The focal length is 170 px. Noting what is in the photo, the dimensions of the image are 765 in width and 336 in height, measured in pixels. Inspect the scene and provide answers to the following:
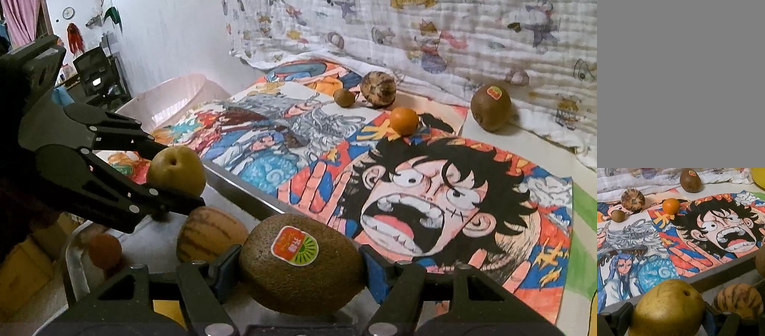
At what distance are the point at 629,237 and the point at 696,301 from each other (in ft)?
0.692

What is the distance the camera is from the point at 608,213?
363mm

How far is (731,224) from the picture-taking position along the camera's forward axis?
315 millimetres

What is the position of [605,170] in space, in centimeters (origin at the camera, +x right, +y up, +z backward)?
(-17.2, 19.5, -34.5)

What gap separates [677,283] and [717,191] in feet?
1.240

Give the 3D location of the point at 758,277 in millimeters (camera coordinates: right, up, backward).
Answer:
(109, -34, -221)

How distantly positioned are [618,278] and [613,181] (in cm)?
26.8

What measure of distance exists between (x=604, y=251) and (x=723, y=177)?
1.285 ft

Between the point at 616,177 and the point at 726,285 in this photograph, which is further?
the point at 616,177

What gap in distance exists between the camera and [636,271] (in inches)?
9.13

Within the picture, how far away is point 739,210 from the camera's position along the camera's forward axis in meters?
0.359

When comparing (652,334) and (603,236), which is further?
(603,236)

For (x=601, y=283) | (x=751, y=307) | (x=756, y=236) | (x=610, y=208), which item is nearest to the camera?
(x=751, y=307)

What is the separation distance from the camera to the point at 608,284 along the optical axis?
0.696ft

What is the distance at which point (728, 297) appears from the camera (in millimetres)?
153

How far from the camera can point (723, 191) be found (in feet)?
1.446

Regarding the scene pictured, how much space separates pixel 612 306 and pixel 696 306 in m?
0.114

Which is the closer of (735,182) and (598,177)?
(598,177)

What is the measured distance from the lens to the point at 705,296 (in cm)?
20.4

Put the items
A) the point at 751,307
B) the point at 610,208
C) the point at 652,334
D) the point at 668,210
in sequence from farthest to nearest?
1. the point at 610,208
2. the point at 668,210
3. the point at 751,307
4. the point at 652,334

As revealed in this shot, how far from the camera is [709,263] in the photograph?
25.0 cm

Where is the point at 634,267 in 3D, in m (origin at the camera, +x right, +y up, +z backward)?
(-0.065, -0.022, -0.236)

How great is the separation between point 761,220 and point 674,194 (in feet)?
0.718
